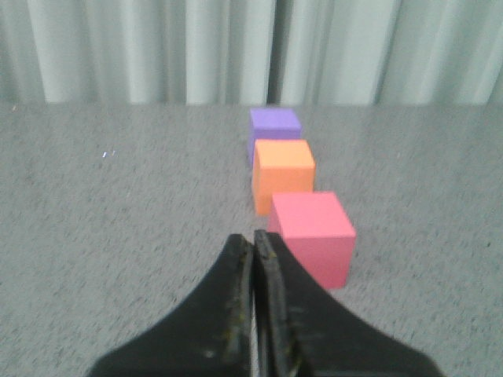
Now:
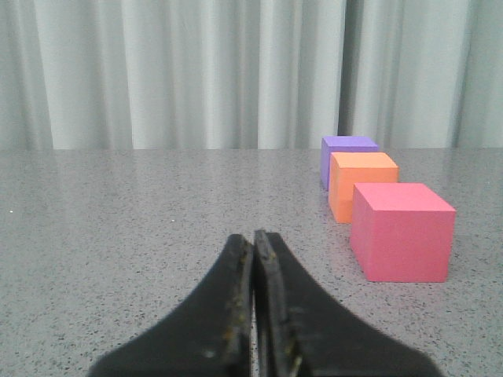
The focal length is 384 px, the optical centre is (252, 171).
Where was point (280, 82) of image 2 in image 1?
[208, 33]
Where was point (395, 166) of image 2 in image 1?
[313, 165]
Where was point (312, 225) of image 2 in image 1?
[234, 218]
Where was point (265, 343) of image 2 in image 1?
on the gripper
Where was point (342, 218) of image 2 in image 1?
[261, 211]
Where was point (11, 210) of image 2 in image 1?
out of view
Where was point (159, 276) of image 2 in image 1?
[80, 297]
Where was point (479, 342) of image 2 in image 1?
hidden
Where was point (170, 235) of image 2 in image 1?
[90, 238]
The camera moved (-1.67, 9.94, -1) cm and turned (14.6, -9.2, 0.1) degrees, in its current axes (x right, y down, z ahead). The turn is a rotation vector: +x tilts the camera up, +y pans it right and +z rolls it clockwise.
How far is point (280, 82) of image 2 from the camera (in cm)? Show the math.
In image 1: (208, 33)
Lens distortion: small
Corrected for the turn = (208, 33) rotated by (-14.6, 9.2, -0.1) degrees = (271, 137)
Shift in y = 137 - 82 = 55 px
Pixels from centre = 137 - 171 = -34 px
Depth = (focal length * move down - pixels from centre * move ahead) / shift = (384 * 9.94 - (-34) * (-1)) / 55 = (3816.96 - 34) / 55 = 3782.96 / 55 = 68.8 cm
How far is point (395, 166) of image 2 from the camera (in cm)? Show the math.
In image 1: (313, 165)
Lens distortion: small
Corrected for the turn = (313, 165) rotated by (-14.6, 9.2, -0.1) degrees = (382, 266)
Shift in y = 266 - 166 = 100 px
Pixels from centre = 266 - 171 = 95 px
Depth = (focal length * move down - pixels from centre * move ahead) / shift = (384 * 9.94 - 95 * (-1)) / 100 = (3816.96 - (-95)) / 100 = 3911.96 / 100 = 39.1 cm
